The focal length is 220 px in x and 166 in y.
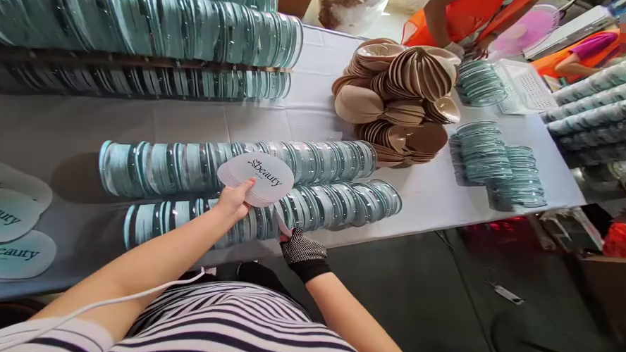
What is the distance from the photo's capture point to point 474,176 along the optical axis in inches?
39.98

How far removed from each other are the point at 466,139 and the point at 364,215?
2.597ft

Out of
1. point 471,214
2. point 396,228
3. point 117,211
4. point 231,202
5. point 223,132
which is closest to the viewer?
point 231,202

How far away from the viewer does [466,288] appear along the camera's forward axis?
196.3 centimetres

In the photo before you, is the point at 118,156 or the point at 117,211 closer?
the point at 118,156

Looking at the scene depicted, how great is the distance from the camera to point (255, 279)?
1115 millimetres

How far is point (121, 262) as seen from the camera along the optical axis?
0.251 m

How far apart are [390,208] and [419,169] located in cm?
39.0

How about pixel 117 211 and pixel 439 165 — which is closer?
pixel 117 211

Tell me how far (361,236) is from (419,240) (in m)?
1.367

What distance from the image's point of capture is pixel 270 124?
74.9 centimetres

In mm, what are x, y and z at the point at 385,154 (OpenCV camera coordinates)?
(235, -91, 770)

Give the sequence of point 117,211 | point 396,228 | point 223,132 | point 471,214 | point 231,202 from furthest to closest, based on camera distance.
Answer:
point 471,214, point 396,228, point 223,132, point 117,211, point 231,202

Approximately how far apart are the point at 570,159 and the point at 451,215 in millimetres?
1460

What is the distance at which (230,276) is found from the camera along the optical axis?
112.0 centimetres

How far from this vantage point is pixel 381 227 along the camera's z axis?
74.5cm

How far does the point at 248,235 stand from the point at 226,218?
0.410 ft

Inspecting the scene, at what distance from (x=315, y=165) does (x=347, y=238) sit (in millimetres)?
317

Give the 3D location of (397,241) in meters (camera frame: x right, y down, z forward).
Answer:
(0.638, 0.672, 1.732)

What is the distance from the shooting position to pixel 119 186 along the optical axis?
1.380 ft

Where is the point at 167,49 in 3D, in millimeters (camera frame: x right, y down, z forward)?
(-329, -376, 494)

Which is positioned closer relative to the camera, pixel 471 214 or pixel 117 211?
pixel 117 211

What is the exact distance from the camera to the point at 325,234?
0.676 meters
